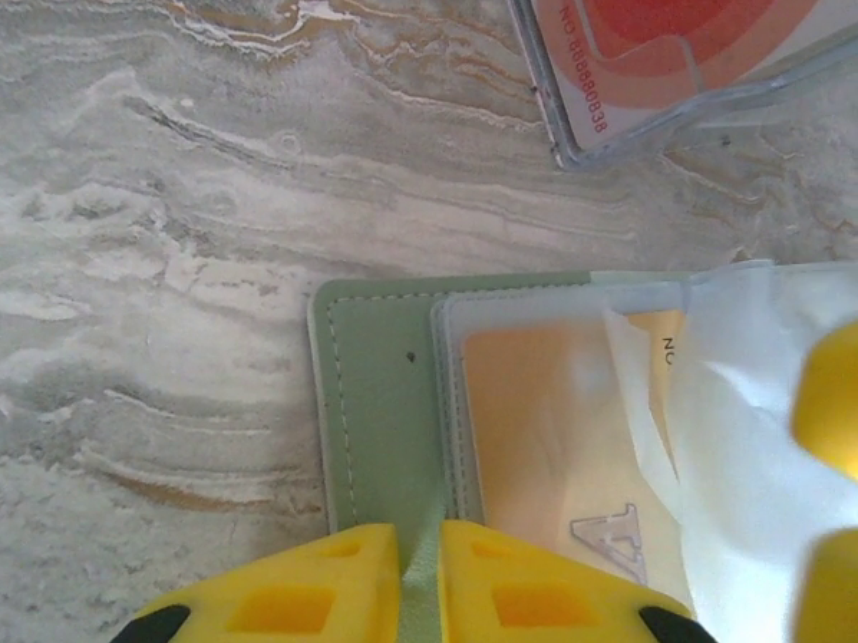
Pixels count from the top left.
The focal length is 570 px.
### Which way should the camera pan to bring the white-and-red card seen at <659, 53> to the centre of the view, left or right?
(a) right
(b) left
a

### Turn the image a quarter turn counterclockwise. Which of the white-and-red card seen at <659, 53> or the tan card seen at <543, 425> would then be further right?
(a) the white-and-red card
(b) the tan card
b

